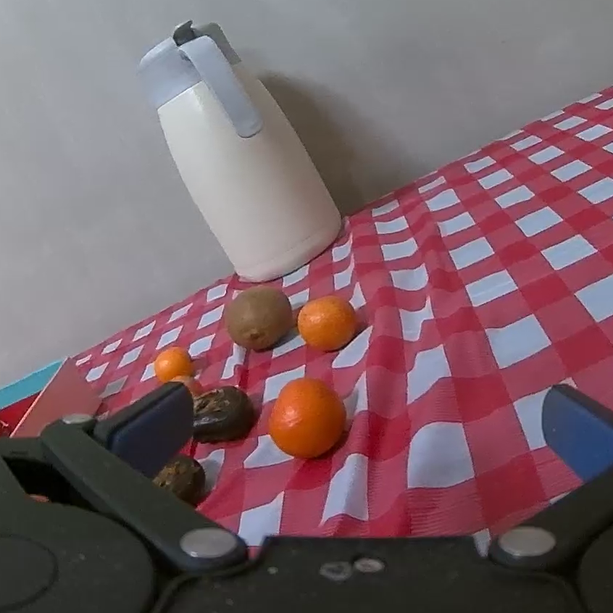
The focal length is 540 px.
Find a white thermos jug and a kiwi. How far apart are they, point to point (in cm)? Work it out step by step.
White thermos jug: at (248, 172), depth ~ 48.7 cm
Kiwi: at (256, 317), depth ~ 38.5 cm
Offset in the image plane ~ 12.6 cm
Depth offset = 48.7 - 38.5 = 10.2 cm
Total distance = sqrt(offset in the image plane**2 + depth offset**2) = sqrt(12.6**2 + 10.2**2) = 16.2 cm
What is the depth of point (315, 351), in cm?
36.3
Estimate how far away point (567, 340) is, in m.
0.249
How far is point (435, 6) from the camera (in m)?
0.567
